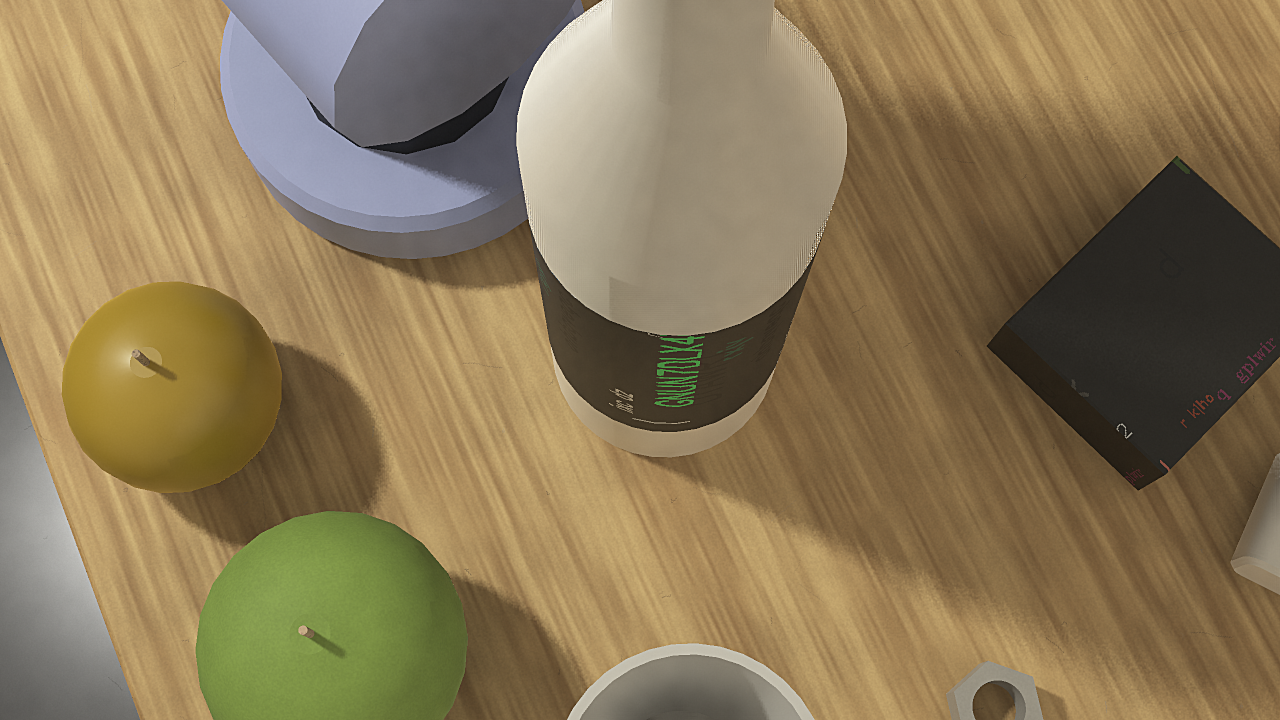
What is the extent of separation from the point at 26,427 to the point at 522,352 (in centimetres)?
80.9

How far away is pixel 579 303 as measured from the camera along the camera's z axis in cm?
39.8

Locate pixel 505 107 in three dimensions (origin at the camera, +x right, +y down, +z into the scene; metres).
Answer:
(-0.045, -0.084, 0.534)

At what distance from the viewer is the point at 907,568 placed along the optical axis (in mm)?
530

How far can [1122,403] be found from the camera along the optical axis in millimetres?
515

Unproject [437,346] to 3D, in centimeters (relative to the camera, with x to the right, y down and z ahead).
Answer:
(-6.9, -0.5, 54.9)

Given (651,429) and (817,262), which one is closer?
(651,429)

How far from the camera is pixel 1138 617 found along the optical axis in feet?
1.73

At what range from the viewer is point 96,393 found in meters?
0.48

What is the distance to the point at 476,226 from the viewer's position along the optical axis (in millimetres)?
536

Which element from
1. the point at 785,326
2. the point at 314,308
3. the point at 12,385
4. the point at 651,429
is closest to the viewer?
the point at 785,326

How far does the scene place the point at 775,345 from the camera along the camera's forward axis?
455 millimetres

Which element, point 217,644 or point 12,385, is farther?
point 12,385

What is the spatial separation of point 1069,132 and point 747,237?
261mm

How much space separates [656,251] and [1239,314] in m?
0.26

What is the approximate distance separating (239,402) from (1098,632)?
284mm

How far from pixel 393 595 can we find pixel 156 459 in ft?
0.29

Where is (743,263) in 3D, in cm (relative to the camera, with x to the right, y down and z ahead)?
(2.3, -2.1, 35.6)

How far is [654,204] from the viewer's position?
339 millimetres

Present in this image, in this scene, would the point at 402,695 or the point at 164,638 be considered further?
the point at 164,638

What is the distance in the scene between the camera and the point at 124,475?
1.625 ft

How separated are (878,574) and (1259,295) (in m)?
0.15

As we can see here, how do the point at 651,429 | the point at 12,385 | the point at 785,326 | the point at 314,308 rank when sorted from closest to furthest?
the point at 785,326, the point at 651,429, the point at 314,308, the point at 12,385
